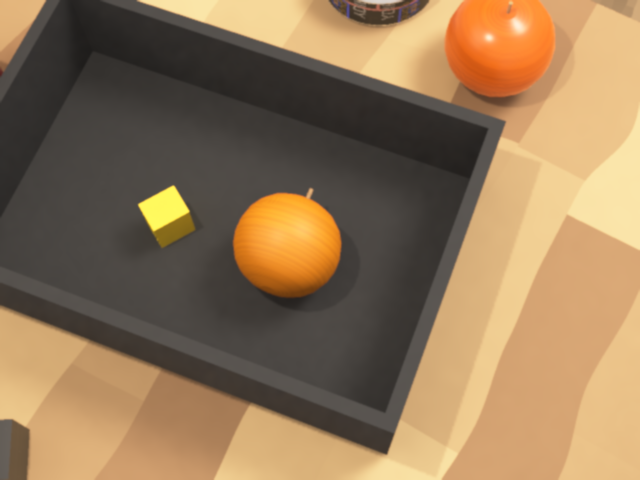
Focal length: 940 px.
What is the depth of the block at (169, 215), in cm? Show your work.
True size ≈ 2.6 cm
Edges: (149, 226), (185, 207)
Apparent size = √((185 − 149)² + (226 − 207)²) = 41 px
Depth = focal length × true size / apparent size = 940 × 2.6 / 41 = 59.6 cm
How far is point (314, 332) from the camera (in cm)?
59.2
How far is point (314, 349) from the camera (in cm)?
58.8
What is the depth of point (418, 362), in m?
0.51
